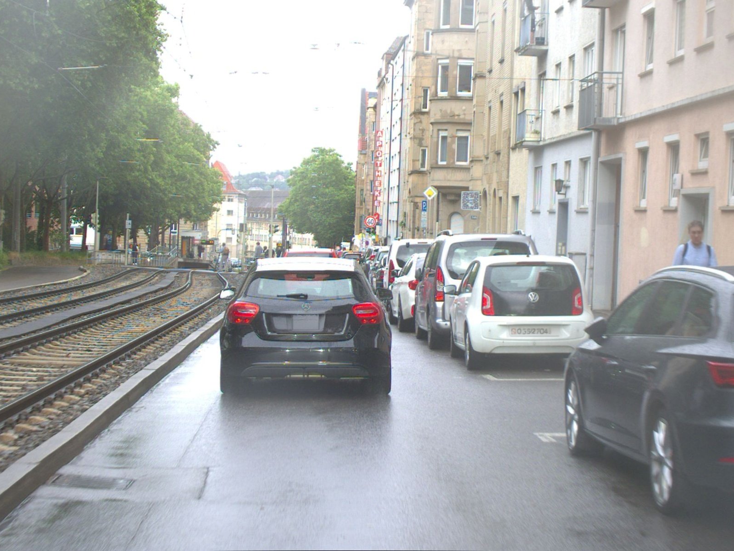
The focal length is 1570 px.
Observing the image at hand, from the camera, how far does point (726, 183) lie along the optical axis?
26.0m

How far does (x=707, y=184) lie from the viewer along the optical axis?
2751 centimetres

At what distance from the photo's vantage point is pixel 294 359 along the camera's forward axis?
50.3 ft

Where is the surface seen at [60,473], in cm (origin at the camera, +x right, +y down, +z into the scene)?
(-203, 130, 1040)

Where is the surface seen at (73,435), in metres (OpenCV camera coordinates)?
(-2.19, 1.18, 11.67)

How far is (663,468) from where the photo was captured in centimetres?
940

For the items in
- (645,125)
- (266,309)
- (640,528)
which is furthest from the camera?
(645,125)

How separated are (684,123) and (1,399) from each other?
17.3 m

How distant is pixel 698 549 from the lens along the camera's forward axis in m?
8.20

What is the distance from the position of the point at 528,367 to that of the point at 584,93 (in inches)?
890

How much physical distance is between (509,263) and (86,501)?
10.9m

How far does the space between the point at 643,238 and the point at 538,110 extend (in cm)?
1889

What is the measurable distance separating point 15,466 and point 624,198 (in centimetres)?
2699

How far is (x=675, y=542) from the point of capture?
8.37 metres

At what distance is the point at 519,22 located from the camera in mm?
56467

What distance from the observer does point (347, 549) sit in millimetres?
7921

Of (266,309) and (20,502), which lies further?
(266,309)

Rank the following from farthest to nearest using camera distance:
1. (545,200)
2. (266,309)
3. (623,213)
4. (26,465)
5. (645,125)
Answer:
(545,200) > (623,213) > (645,125) > (266,309) > (26,465)

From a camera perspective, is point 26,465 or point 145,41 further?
point 145,41

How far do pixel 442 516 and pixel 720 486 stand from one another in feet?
5.26

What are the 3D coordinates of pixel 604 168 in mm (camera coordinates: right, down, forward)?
(5796, -2587, 38423)

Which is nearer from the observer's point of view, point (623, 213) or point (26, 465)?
point (26, 465)

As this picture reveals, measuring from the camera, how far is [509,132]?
188 ft
